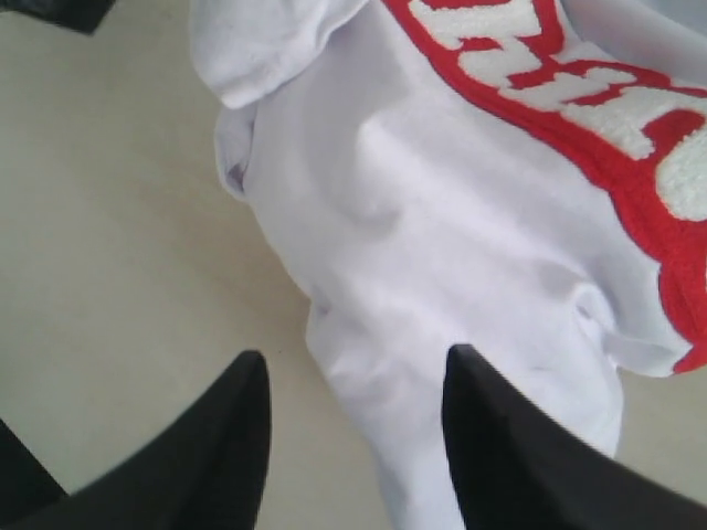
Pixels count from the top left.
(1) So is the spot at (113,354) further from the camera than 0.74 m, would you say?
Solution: No.
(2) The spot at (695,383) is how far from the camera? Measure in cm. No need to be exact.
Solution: Maybe 22 cm.
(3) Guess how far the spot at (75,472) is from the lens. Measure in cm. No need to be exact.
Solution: Approximately 36 cm.
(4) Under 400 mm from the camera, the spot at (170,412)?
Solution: Yes.
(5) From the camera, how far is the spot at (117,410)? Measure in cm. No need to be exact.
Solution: 35 cm, roughly.
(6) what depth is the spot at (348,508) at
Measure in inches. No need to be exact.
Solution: About 11 in.
